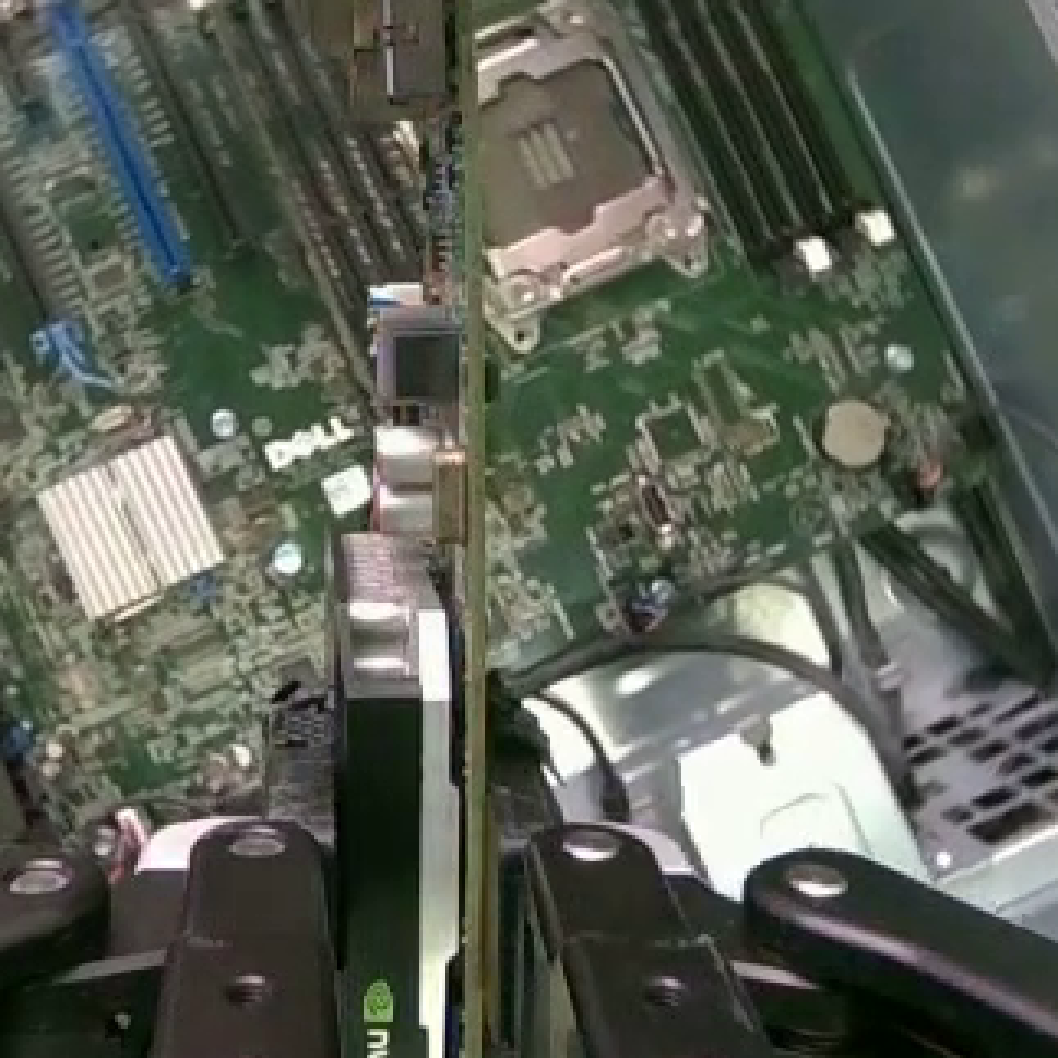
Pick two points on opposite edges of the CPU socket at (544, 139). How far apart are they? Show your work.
True size ~ 8.2 cm
Endpoints: (497, 31), (605, 281)
Apparent size = sqrt((605 - 497)**2 + (281 - 31)**2) = 272 px
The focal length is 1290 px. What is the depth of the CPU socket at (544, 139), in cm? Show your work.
Depth = focal length * true size / apparent size = 1290 * 8.2 / 272 = 38.9 cm
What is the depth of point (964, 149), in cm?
34.2
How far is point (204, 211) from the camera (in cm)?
38.8
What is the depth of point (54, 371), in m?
0.387
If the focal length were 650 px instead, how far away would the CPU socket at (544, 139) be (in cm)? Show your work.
Depth = focal length * true size / apparent size = 650 * 8.2 / 272 = 19.6 cm
